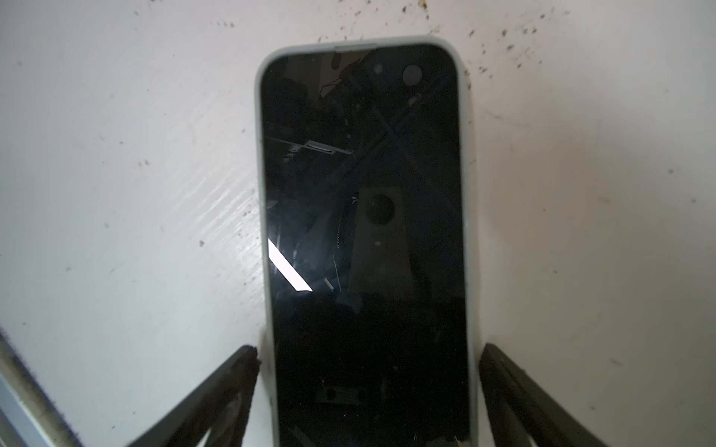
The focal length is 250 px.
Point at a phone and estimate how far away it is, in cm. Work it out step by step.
Location: (361, 120)
Edges: (263, 247), (463, 241)
Apparent size = √((463 - 263)² + (247 - 241)²) = 200 px
True size ≈ 7.5 cm
Distance = focal length · true size / apparent size = 250 · 7.5 / 200 = 9.4 cm
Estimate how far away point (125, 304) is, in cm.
10.2
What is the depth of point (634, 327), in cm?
9.5
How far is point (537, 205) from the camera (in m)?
0.096
